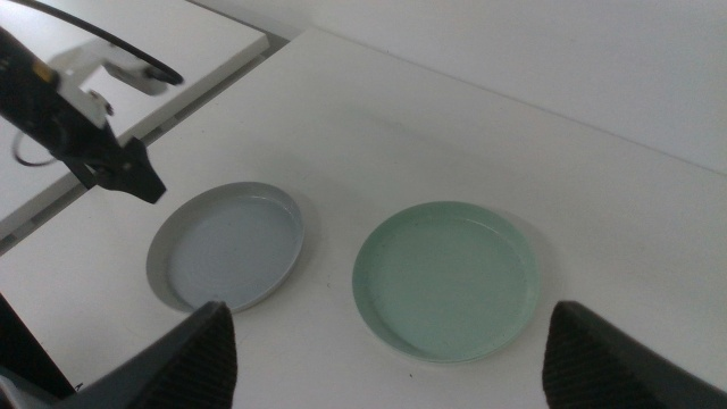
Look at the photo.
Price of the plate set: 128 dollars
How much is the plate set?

128 dollars

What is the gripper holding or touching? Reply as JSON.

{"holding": null, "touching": null}

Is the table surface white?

Yes, it's white.

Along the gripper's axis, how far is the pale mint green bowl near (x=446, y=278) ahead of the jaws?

Approx. 36.8cm.

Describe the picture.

A grey round plate and a pale green one sit on a white table, with two dark gripper fingers at the bottom edge and a blurry black device with a cable at the upper left.

